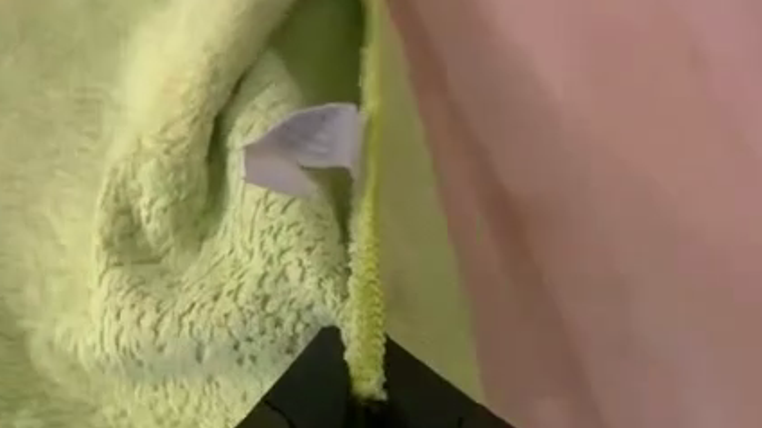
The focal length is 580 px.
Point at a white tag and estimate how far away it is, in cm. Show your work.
Position in the image: (308, 142)
Endpoints: (303, 108), (303, 196)
Apparent size = 196 - 108 = 88 px
Physical size ~ 2.4 cm
Distance = focal length * physical size / apparent size = 580 * 2.4 / 88 = 15.8 cm
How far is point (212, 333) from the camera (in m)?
0.157
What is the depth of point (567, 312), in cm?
17.7
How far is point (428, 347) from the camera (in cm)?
16.7
